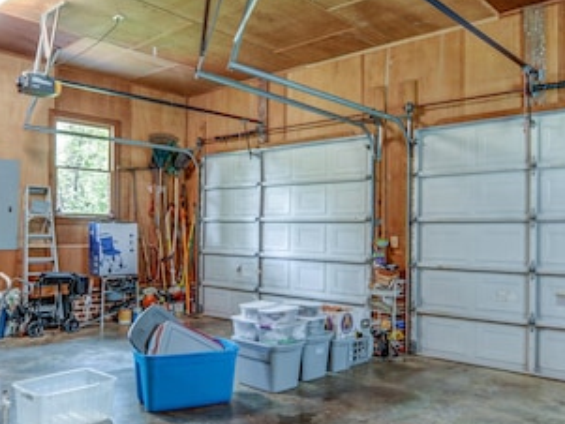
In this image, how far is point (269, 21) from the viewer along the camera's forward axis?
6262 millimetres

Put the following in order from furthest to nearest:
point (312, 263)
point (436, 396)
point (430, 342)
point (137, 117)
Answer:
point (137, 117), point (312, 263), point (430, 342), point (436, 396)

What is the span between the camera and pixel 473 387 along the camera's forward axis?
5092 millimetres

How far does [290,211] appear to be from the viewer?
791 centimetres

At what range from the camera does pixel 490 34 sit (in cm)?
611

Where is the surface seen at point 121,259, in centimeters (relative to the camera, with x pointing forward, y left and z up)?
(796, 253, -75)

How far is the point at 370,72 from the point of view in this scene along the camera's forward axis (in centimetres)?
710

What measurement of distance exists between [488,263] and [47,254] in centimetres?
602

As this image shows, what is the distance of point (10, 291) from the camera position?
21.9 feet

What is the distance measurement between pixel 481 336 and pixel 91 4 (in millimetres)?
5707

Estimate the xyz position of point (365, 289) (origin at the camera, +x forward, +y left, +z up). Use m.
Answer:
(6.99, -1.07, -1.05)

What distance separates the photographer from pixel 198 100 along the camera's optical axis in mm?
9507

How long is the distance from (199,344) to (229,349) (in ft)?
0.85

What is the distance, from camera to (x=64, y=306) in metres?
7.13

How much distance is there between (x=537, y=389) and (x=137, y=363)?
12.3ft

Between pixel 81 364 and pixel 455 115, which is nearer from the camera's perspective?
pixel 81 364

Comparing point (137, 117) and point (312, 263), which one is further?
point (137, 117)

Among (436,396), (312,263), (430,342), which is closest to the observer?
(436,396)

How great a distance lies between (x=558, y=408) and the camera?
455cm

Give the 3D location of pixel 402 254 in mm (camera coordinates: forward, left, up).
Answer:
(6640, -1476, -542)

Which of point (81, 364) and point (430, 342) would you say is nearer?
point (81, 364)

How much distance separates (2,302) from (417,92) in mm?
5881

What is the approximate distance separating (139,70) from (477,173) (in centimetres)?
521
